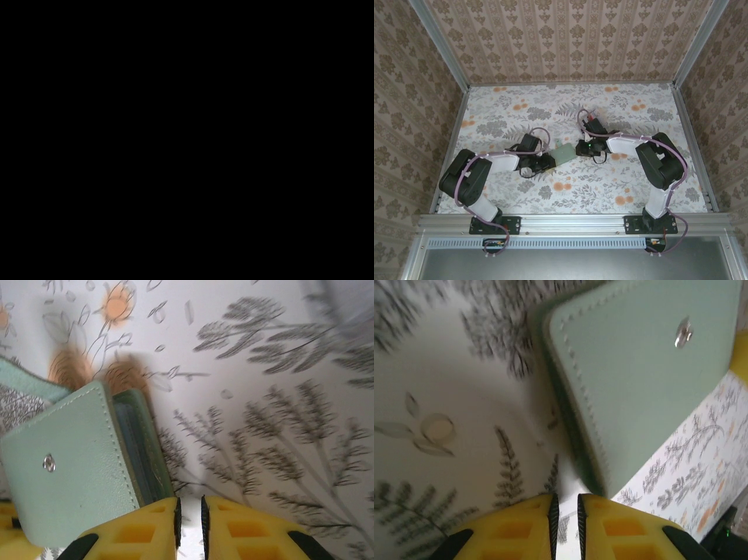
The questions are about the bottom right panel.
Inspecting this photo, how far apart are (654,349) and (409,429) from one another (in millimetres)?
75

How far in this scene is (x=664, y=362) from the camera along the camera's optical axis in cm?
8.1

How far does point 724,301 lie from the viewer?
9.4 cm

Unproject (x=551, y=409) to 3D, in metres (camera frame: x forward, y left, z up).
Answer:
(0.079, 0.004, 0.004)

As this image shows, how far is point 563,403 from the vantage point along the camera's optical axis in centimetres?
8.1

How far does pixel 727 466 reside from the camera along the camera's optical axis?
0.312 m

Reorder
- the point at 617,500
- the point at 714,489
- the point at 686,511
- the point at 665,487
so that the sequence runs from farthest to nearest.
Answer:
the point at 714,489 → the point at 686,511 → the point at 665,487 → the point at 617,500

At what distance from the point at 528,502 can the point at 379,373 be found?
0.057 meters

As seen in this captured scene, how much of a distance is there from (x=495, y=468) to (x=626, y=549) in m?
0.044

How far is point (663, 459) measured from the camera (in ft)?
0.520

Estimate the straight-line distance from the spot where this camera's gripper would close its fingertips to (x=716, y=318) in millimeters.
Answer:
99

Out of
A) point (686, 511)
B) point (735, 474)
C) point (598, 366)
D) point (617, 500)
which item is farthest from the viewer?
point (735, 474)

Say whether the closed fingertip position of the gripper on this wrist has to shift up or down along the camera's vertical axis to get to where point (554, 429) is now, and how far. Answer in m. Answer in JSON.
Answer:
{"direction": "up", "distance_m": 0.031}

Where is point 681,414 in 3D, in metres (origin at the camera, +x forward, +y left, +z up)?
(0.102, -0.053, 0.003)

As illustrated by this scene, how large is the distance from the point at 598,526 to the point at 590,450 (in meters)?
0.022

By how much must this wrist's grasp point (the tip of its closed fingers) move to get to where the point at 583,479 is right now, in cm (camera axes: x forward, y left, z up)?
(0.7, -0.7, 0.8)

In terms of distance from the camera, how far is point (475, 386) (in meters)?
0.060

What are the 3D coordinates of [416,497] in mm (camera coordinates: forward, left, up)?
(59, 38, -20)

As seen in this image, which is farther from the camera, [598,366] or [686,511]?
[686,511]

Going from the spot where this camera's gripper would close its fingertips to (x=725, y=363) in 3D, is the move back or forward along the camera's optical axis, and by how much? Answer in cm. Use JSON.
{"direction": "forward", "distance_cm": 2.7}

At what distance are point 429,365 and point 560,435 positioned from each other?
0.049 meters

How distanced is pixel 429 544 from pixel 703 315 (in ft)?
0.399

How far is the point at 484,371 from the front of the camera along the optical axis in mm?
61

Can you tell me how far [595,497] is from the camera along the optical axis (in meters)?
0.084

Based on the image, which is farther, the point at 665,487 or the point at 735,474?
the point at 735,474

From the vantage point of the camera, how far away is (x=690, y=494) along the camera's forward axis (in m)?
0.228
